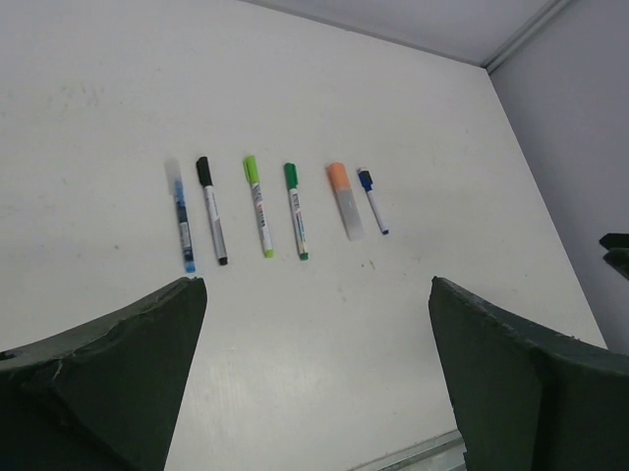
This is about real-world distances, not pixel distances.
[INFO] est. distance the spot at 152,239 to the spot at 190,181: 89 mm
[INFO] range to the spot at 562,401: 68 mm
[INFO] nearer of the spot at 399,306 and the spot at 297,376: The spot at 297,376
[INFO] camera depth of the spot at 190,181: 468 mm
